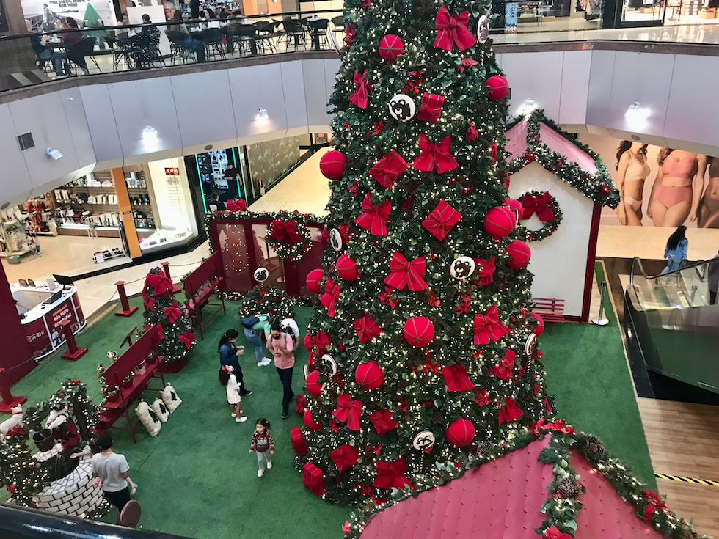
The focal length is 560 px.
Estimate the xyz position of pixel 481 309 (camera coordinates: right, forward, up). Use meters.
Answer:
(1.22, 5.54, -0.39)

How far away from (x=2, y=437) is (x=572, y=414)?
697 cm

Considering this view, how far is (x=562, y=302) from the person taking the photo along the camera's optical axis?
971 centimetres

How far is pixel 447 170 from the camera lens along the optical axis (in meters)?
5.04

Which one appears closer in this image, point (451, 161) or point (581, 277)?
point (451, 161)

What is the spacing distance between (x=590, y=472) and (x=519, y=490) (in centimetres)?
42

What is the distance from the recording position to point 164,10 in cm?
1398

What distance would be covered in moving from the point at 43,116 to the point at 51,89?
23.3 inches

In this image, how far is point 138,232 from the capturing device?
14266mm

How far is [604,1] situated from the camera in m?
11.7

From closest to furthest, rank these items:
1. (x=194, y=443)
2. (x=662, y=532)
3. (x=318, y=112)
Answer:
(x=662, y=532)
(x=194, y=443)
(x=318, y=112)

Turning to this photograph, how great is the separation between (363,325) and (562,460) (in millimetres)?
2722

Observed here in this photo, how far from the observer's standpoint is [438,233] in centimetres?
515

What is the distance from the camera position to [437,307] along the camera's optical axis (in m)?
5.46

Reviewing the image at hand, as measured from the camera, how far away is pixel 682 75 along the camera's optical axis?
9477 millimetres

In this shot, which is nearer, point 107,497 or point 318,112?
point 107,497

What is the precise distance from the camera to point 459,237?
5285mm

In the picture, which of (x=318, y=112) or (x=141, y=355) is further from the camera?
(x=318, y=112)

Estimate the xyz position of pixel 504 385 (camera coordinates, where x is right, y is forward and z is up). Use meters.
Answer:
(1.54, 5.90, -1.23)

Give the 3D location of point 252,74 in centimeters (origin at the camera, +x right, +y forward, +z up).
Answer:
(-238, 1232, 432)

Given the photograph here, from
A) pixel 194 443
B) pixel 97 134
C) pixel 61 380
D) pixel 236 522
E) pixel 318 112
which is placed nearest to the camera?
pixel 236 522

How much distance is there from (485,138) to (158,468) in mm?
5612

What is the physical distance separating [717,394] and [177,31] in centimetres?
1154
